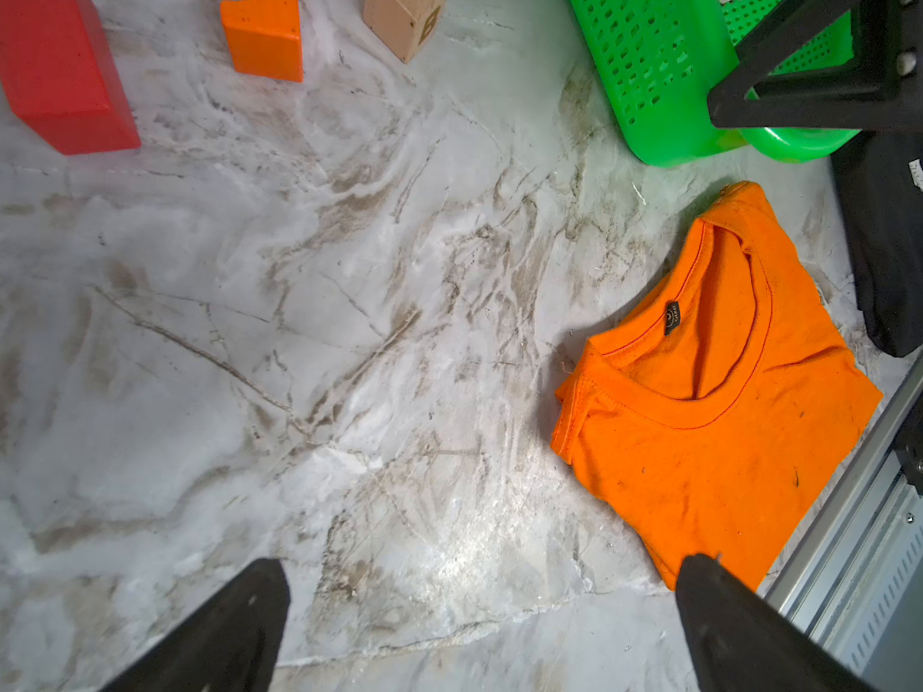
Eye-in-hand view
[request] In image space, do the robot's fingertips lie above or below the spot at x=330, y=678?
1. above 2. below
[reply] 1
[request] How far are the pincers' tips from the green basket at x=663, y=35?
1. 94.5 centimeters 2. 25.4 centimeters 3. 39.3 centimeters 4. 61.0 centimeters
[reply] 2
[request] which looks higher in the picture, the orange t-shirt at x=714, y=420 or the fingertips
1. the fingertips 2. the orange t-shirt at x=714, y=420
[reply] 2
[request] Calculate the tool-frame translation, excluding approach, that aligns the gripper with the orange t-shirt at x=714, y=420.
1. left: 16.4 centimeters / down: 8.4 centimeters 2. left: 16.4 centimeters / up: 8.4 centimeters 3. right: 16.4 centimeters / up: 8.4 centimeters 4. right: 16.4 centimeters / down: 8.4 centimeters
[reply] 4
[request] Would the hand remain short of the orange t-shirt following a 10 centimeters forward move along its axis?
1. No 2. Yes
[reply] 2
